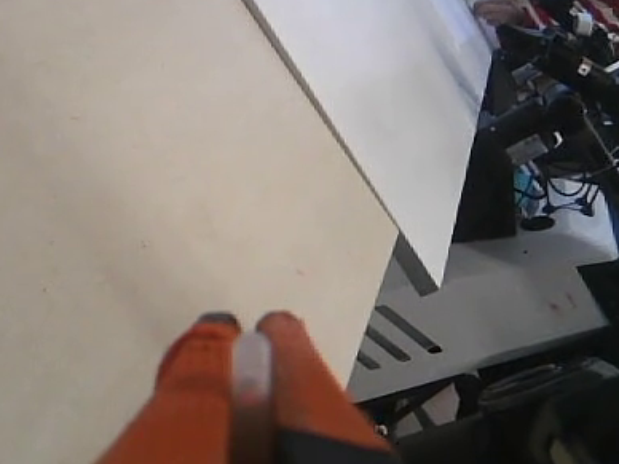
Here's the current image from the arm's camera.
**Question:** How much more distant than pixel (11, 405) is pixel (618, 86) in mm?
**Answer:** 1041

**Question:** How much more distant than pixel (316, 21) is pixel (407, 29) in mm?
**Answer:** 386

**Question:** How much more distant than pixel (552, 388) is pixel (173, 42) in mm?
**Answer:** 160

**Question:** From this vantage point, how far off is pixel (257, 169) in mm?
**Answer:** 666

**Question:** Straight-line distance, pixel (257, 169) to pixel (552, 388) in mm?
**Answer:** 297

